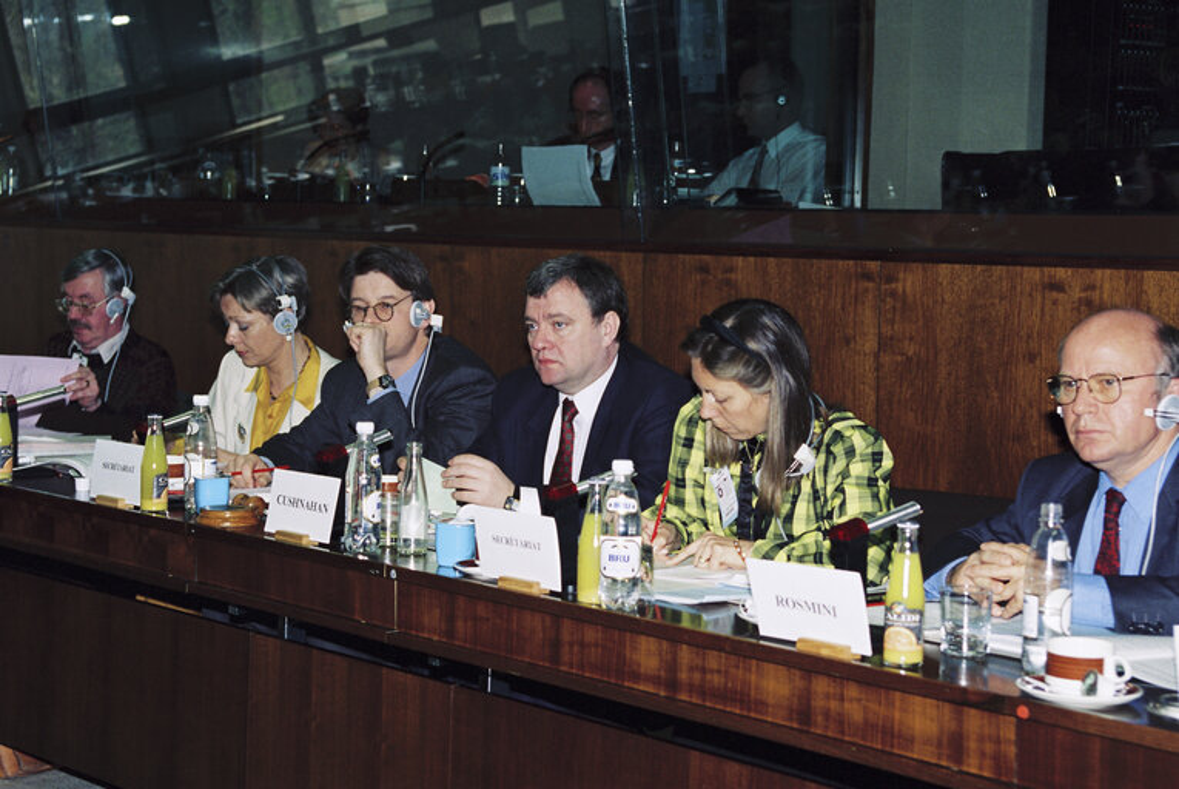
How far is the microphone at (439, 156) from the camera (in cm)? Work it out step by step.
Opposite edges: (418, 176), (465, 130)
Physical span across the view ≈ 25.5 cm
Span in pixels = √((465 − 418)² + (176 − 130)²) = 66 px
Focal length ≈ 1350 px
Distance from the camera = focal length × physical span / span in pixels = 1350 × 25.5 / 66 = 521.6 cm
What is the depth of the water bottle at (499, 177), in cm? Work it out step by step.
Opposite edges: (499, 142), (499, 206)
Physical span across the view ≈ 22.3 cm
Span in pixels = 206 − 142 = 64 px
Distance from the camera = focal length × physical span / span in pixels = 1350 × 22.3 / 64 = 470.4 cm
